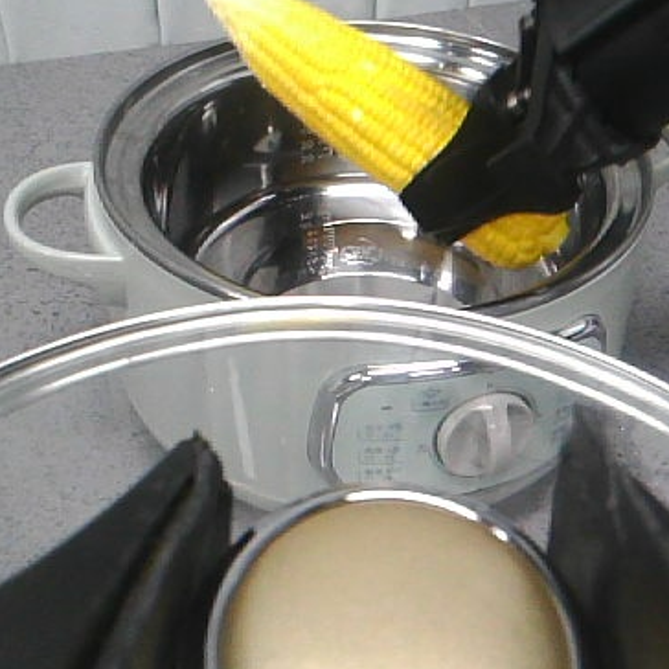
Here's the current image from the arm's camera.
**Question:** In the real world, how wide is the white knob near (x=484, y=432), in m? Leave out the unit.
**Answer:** 0.035

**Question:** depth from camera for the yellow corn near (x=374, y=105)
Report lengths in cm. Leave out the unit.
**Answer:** 35.2

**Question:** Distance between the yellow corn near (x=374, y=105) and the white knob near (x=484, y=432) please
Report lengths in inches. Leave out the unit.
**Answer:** 5.2

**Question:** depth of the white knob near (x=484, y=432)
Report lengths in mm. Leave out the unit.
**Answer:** 331

